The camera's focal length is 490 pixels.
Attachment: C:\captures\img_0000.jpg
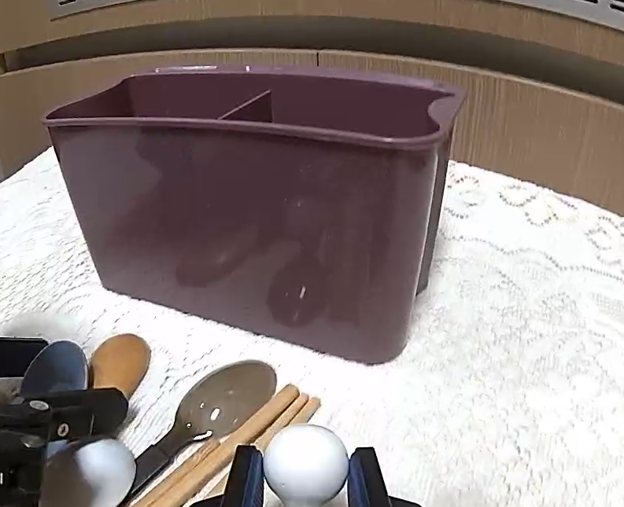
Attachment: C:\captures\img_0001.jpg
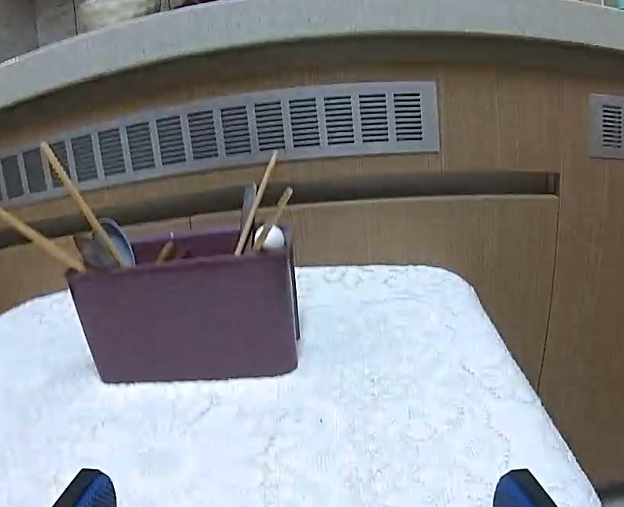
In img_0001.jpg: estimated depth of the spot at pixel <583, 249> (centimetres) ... 55.1
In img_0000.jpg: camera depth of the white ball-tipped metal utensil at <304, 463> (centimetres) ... 10.6
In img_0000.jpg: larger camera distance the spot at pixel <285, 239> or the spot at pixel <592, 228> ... spot at pixel <592, 228>
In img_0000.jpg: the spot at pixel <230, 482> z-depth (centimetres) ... 9.7
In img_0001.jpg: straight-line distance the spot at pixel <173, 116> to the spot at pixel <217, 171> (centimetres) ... 8.2
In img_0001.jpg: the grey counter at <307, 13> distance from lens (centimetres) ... 45.9
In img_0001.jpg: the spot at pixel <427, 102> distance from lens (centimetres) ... 50.9
